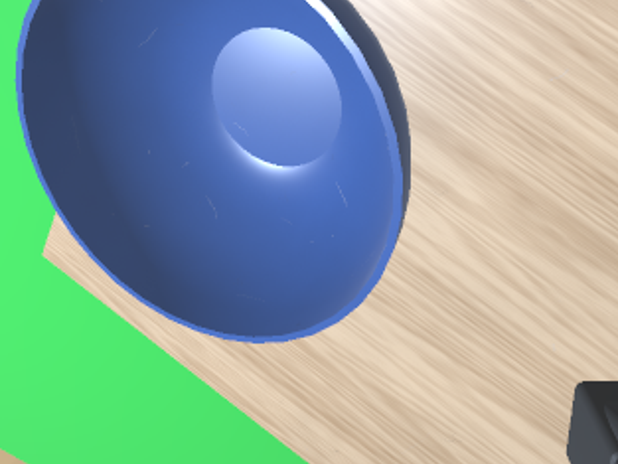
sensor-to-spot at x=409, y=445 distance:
36.8 cm
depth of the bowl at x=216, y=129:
31.5 cm
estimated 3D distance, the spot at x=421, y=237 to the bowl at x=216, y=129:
10.6 cm
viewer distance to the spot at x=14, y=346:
49.2 cm
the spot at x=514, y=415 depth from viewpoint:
32.8 cm
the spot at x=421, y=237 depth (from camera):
30.2 cm
